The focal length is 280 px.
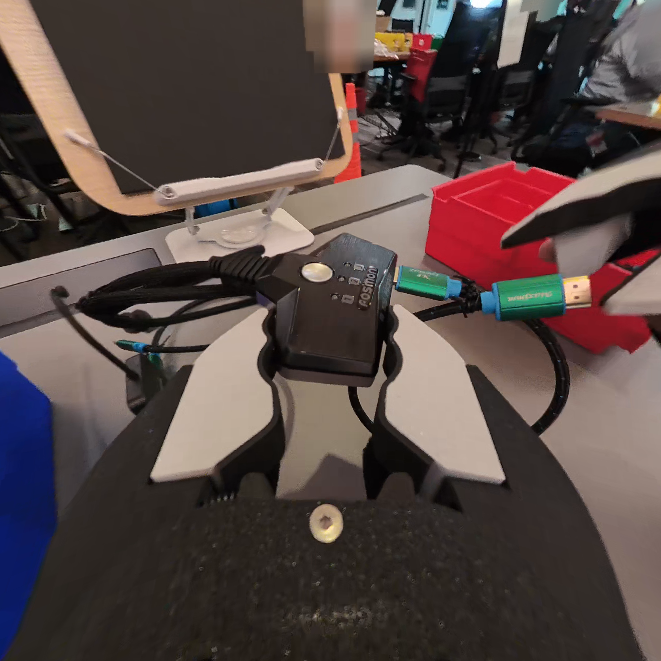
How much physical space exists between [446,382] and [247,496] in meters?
0.062

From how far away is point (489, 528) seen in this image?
0.052 metres

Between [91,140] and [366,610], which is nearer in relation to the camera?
[366,610]

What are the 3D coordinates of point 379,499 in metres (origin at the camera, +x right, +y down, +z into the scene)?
(0.010, 0.034, 0.056)

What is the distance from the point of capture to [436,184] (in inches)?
26.61

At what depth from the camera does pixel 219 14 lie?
303 millimetres

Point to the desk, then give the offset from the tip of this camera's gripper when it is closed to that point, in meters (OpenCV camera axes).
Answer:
[590, 411], offset (0.262, 0.091, 0.135)

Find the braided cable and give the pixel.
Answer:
[563,379]

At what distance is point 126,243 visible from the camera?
474 mm

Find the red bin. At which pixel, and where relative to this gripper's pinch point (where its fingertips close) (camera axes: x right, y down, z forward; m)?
(490,218), offset (0.200, -0.129, 0.201)

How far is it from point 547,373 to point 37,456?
48.3 cm

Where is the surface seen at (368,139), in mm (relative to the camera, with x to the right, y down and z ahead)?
(452, -2285, 3326)

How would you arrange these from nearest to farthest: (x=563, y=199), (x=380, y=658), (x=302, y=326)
(x=380, y=658)
(x=302, y=326)
(x=563, y=199)

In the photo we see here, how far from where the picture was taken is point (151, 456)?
0.064 metres

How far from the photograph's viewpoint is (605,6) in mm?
2496

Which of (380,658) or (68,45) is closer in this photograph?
(380,658)

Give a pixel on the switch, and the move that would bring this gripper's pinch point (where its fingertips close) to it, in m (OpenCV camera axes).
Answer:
[332, 315], offset (0.002, 0.004, -0.029)

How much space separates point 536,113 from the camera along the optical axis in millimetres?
1628

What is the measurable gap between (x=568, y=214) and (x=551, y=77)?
7.168 feet

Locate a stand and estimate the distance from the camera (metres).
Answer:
[200,93], 0.304 metres

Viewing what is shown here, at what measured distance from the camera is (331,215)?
55.7 centimetres

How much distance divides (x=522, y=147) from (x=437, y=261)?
2026 millimetres
